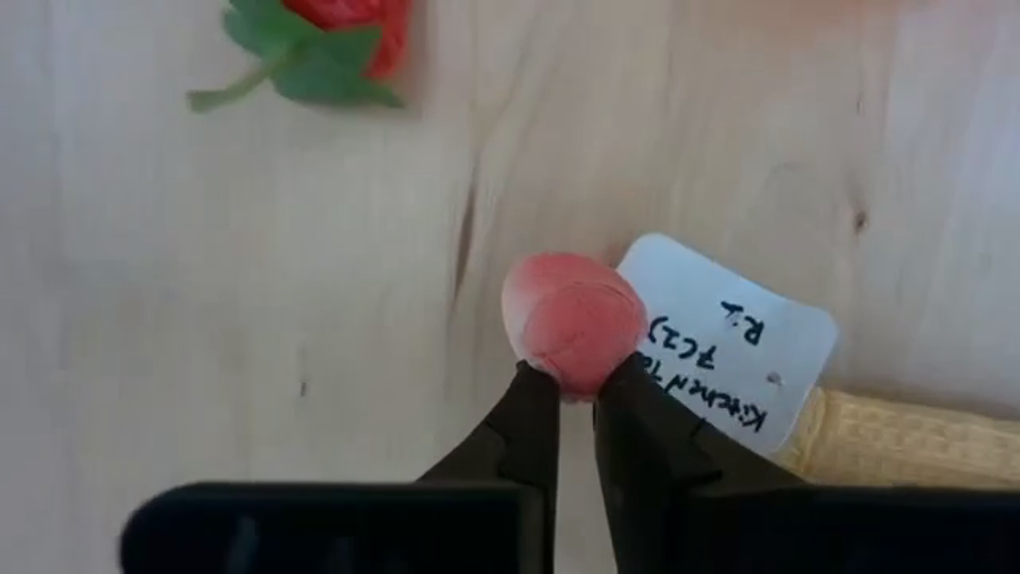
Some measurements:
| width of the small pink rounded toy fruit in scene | 2.7 centimeters |
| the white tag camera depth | 9.5 centimeters |
